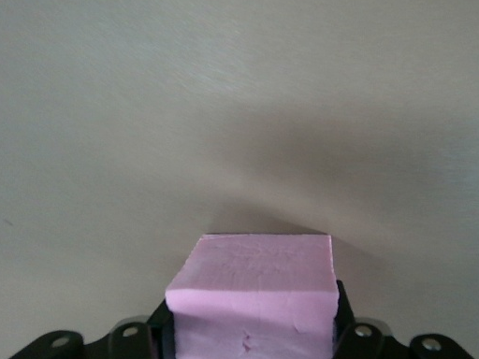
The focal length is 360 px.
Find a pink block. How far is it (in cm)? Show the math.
Position in the image: (253, 297)
Edges: (174, 314), (335, 314)
Size in the image = 335 - 174 = 161 px
Physical size ≈ 5.7 cm
Distance = focal length · physical size / size in the image = 360 · 5.7 / 161 = 12.7 cm
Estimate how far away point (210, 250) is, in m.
0.161
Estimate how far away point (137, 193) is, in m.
0.182
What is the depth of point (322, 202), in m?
0.177
